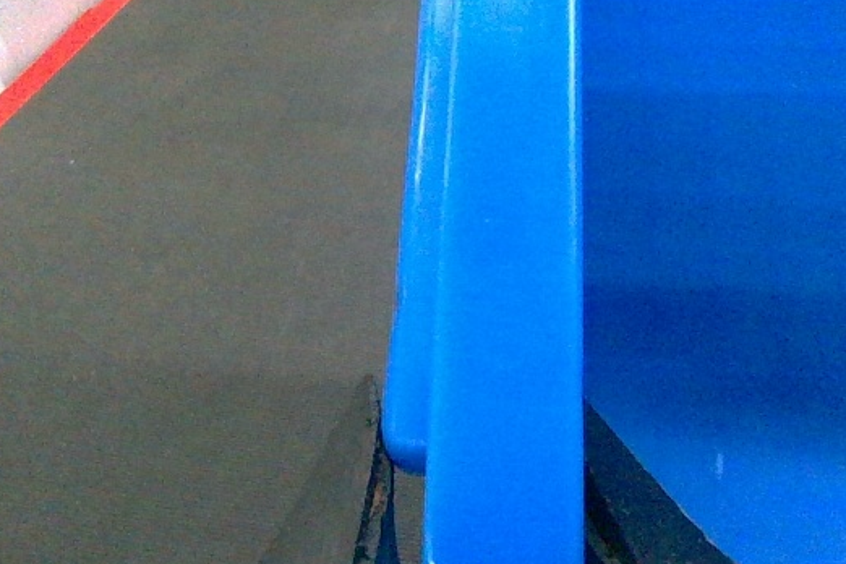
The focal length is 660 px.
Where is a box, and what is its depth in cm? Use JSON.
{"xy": [504, 255], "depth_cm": 6.9}
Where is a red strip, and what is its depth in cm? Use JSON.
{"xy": [52, 60], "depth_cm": 75.4}
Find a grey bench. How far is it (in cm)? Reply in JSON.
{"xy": [151, 239], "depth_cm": 51.4}
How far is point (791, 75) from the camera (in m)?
0.247
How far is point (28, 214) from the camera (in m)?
0.546
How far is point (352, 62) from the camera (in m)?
0.704
